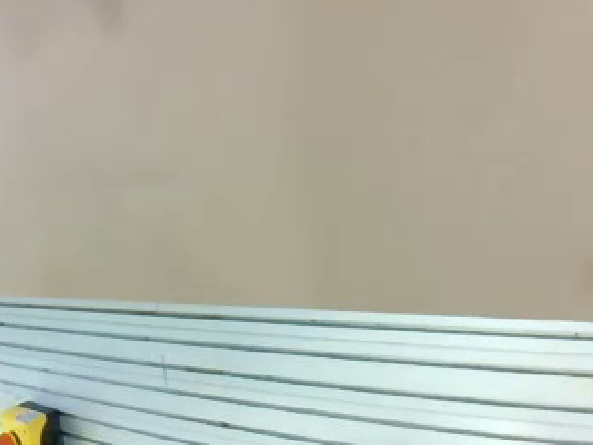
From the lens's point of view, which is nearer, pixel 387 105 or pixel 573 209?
pixel 573 209

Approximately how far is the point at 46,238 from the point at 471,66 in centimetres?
40.8

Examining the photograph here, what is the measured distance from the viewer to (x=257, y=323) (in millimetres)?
649

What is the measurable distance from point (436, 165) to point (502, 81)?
6.5 cm

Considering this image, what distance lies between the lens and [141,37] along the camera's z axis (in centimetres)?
49.5

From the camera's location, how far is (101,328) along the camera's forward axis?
0.771 meters

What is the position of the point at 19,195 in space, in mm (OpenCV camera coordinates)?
(-264, -30, 600)

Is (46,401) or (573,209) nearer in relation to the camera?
(573,209)

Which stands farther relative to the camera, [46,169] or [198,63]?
[46,169]

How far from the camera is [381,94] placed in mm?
406

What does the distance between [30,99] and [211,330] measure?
29.7cm

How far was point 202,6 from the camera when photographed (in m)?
0.463

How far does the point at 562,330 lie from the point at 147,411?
48.7 centimetres

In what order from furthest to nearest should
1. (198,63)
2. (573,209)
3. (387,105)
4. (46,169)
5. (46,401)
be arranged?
(46,401)
(46,169)
(198,63)
(387,105)
(573,209)

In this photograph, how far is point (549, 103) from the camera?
354 mm

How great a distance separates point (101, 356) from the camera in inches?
30.68

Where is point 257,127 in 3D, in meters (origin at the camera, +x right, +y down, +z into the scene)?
(-0.026, -0.066, 0.454)

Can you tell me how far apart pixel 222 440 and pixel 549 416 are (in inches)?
14.08

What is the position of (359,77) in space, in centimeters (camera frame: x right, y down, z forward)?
(4.0, -9.1, 41.1)

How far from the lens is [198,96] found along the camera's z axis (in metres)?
0.477

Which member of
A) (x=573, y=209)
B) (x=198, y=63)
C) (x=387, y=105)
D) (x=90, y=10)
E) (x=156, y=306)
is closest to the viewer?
(x=573, y=209)

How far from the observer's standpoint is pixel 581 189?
1.153ft

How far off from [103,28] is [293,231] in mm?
236
